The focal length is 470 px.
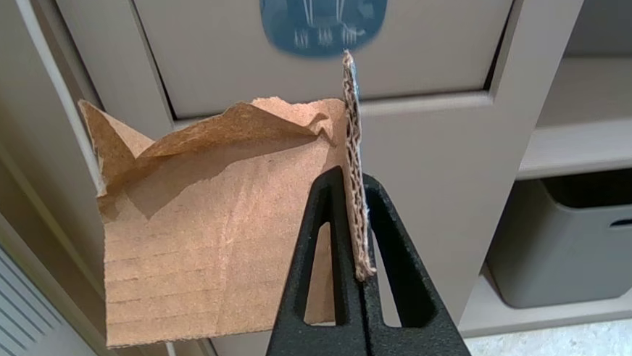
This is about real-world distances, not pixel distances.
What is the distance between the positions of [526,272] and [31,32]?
0.755 meters

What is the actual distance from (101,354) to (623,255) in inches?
30.21

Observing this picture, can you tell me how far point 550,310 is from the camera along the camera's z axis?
2.818ft

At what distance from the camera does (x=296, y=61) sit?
0.407 m

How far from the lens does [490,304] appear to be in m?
0.868

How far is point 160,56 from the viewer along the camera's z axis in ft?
1.254

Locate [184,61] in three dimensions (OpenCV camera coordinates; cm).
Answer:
(-10.8, -9.5, 38.9)

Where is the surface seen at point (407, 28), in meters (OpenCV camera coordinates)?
(0.075, -0.123, 0.398)

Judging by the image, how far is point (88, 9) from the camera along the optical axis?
0.335 metres

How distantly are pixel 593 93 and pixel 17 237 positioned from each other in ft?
2.262

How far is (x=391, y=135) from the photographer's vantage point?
0.462 meters

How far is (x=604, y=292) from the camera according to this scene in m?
0.841

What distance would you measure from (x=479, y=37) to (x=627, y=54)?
1.333ft

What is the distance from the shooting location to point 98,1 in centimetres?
33.3

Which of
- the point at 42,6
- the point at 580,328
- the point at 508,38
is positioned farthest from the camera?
the point at 580,328

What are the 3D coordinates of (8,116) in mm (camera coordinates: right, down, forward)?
(-221, -44, 335)

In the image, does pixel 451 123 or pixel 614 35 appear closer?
pixel 451 123

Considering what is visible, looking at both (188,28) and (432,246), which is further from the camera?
(432,246)

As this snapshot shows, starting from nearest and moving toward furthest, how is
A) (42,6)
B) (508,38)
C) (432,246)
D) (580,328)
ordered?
(42,6) < (508,38) < (432,246) < (580,328)

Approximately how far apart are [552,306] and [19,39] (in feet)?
2.956

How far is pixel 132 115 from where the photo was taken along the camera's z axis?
1.321 ft

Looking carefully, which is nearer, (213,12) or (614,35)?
(213,12)

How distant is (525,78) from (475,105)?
4.8 centimetres
